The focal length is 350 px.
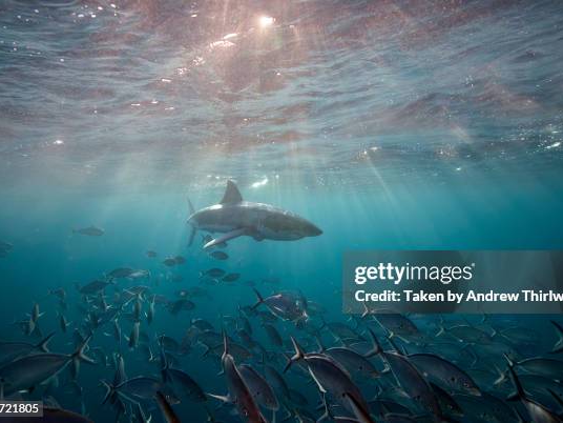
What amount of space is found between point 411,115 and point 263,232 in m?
10.2

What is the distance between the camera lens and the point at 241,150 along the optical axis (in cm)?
2317

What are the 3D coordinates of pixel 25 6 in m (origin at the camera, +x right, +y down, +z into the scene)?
(-5.70, -4.55, 7.82)

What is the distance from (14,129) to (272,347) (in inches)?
714

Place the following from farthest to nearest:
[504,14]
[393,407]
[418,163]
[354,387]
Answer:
[418,163] > [504,14] > [393,407] > [354,387]

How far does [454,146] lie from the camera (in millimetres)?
22771

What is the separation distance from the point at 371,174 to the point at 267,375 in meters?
29.6

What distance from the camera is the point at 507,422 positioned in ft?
18.0

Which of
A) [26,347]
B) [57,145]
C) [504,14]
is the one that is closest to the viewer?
[26,347]

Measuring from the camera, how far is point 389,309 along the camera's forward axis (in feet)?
22.7

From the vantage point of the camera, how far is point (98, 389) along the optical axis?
16802 millimetres

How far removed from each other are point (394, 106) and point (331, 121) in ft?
10.3

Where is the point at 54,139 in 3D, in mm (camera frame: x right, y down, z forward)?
(-12623, -3998, 19475)

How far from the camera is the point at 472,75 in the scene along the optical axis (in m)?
12.2

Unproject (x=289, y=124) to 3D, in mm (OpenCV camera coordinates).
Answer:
(400, -4384, 17621)

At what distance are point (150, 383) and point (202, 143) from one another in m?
16.9

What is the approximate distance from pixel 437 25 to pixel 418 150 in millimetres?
15522

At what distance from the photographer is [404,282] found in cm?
1030

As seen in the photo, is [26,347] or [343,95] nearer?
[26,347]

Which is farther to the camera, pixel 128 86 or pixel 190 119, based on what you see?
pixel 190 119

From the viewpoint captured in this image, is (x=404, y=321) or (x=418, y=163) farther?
(x=418, y=163)

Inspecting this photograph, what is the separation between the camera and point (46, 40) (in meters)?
9.38

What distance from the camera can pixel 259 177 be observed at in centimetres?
3474
